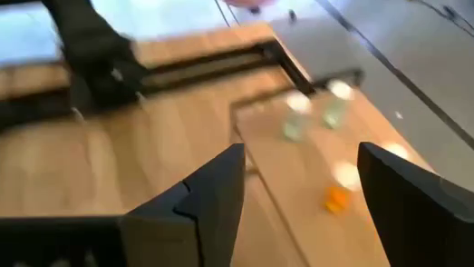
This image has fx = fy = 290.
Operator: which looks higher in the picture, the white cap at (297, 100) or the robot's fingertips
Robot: The white cap at (297, 100).
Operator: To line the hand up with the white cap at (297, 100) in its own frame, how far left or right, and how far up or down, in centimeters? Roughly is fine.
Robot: Right: 1 cm, then down: 6 cm.
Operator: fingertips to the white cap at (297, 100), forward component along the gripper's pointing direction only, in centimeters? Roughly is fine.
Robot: 22 cm.
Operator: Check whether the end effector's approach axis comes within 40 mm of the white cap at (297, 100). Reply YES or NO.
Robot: NO.
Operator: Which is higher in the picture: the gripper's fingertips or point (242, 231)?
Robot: The gripper's fingertips.
